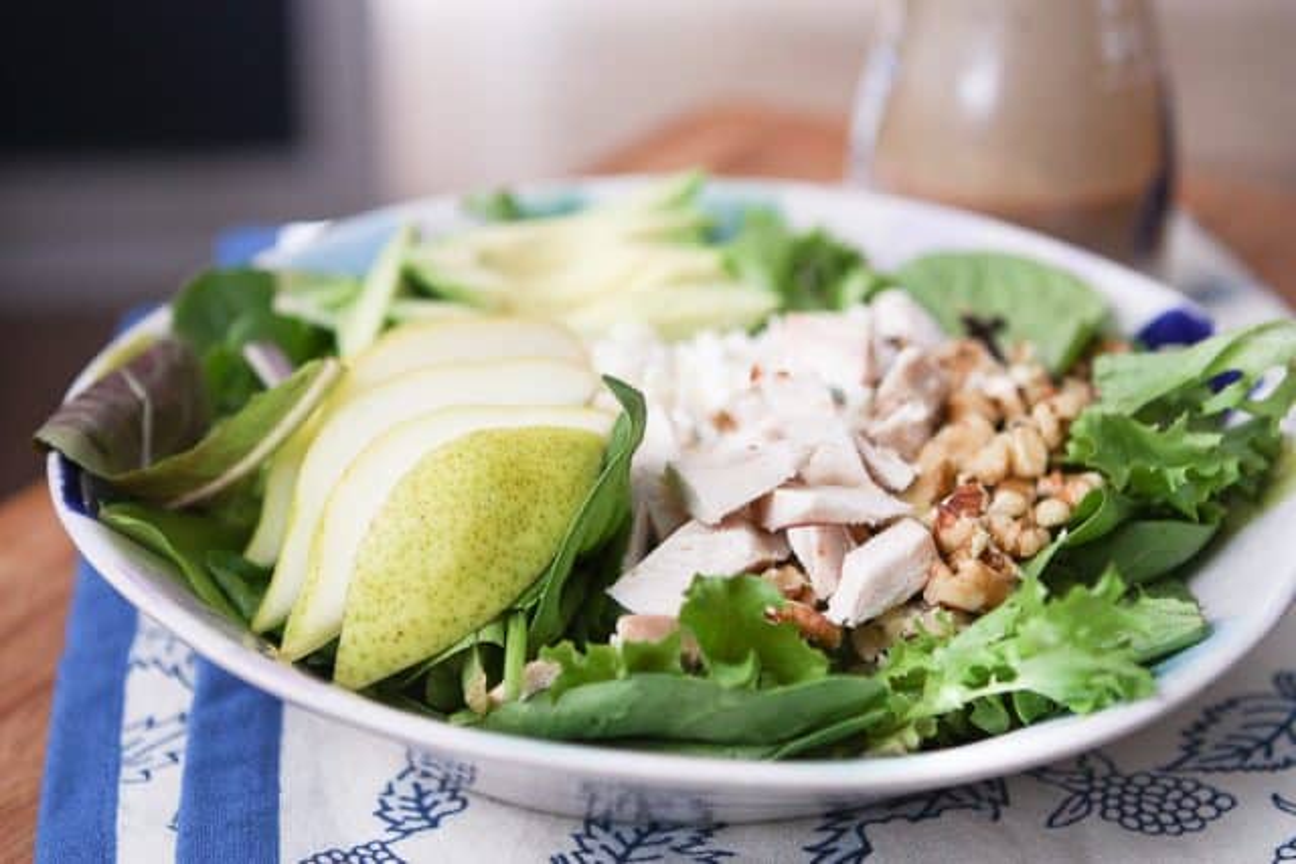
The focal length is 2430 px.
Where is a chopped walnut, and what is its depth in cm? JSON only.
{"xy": [968, 585], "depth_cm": 42.1}
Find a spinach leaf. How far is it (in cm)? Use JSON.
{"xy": [687, 709], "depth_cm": 39.1}
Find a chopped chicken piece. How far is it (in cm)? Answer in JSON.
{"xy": [691, 561], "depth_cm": 42.5}
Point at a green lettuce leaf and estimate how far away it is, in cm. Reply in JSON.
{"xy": [1027, 660], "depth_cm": 39.3}
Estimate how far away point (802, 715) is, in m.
0.395
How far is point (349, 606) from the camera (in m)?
0.419
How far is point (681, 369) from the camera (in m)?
0.497
